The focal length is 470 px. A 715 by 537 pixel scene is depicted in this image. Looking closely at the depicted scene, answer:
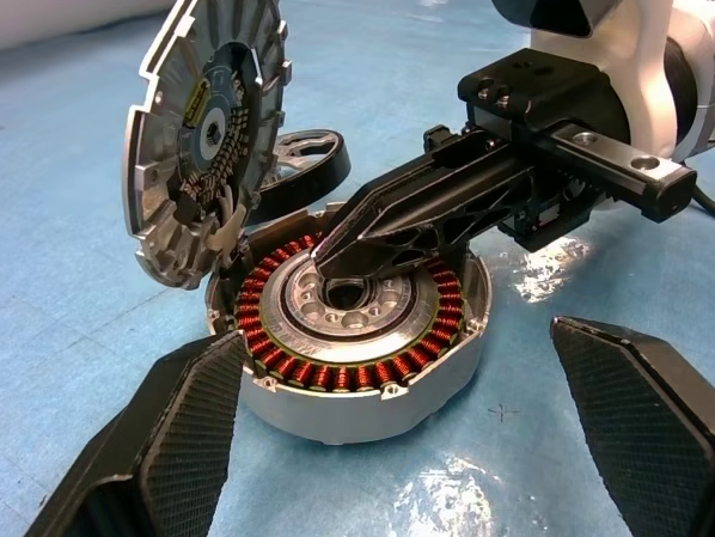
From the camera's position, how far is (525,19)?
0.139 metres

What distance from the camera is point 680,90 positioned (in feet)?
0.499

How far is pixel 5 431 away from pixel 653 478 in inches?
7.38

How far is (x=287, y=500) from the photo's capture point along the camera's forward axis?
13.7cm

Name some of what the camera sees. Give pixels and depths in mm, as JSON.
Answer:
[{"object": "round silver metal motor housing", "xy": [360, 343], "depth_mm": 141}]

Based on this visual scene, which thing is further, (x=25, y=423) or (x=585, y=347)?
(x=25, y=423)

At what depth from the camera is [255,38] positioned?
131 mm

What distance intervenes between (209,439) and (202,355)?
1.4 centimetres

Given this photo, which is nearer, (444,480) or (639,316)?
(444,480)

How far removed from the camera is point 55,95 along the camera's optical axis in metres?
0.362

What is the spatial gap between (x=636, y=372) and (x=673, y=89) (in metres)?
0.121

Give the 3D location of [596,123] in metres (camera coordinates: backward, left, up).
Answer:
(-0.143, -0.072, 0.044)

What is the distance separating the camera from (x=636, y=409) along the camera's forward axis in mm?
75

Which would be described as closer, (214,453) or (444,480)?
(214,453)

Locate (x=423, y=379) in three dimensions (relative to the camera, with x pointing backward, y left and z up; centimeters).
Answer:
(-13.4, -1.9, -3.2)

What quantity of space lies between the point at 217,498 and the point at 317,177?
0.147 meters

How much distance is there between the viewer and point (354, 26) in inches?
17.60

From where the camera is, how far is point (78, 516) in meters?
0.055
